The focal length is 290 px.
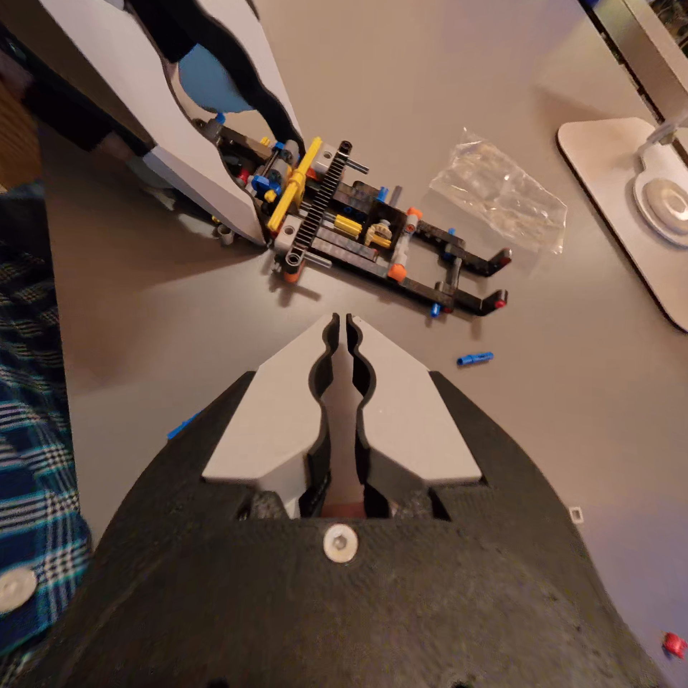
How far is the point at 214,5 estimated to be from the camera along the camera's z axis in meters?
0.12

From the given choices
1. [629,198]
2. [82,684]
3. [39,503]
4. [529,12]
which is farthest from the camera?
[529,12]

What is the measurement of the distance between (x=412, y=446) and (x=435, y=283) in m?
0.14

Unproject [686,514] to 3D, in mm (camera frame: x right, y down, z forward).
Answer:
(224, 111, 189)

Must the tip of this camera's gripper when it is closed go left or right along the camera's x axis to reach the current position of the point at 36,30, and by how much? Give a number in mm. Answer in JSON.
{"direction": "left", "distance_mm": 90}

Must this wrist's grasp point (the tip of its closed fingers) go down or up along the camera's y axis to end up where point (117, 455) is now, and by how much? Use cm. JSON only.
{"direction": "down", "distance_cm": 6.3}

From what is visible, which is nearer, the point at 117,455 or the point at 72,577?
the point at 72,577

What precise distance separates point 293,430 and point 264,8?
1.076 ft

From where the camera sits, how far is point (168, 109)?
112 millimetres

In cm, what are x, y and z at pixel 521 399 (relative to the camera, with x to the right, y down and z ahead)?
(11.3, 3.5, 18.4)

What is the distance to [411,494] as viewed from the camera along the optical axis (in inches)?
2.36

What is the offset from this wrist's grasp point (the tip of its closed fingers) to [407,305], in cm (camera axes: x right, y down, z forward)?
(4.0, -1.0, 3.1)

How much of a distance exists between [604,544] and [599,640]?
18.6cm

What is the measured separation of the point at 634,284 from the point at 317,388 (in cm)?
30.0

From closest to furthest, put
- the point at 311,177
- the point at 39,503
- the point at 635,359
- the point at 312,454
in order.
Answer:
the point at 312,454
the point at 39,503
the point at 311,177
the point at 635,359

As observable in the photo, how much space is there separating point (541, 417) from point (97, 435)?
24.0 centimetres

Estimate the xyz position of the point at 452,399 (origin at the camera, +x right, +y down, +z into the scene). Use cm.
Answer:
(3.2, 1.6, 8.5)

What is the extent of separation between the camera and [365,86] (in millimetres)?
231

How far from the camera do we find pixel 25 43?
0.08 m

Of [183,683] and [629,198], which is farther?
[629,198]

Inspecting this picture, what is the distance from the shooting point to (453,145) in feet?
0.78

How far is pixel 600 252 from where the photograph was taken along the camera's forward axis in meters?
0.24

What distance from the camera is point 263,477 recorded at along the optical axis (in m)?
0.06

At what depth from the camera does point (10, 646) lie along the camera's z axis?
0.273ft

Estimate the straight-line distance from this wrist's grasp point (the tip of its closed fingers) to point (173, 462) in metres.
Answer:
0.10

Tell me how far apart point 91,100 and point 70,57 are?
0.035 feet
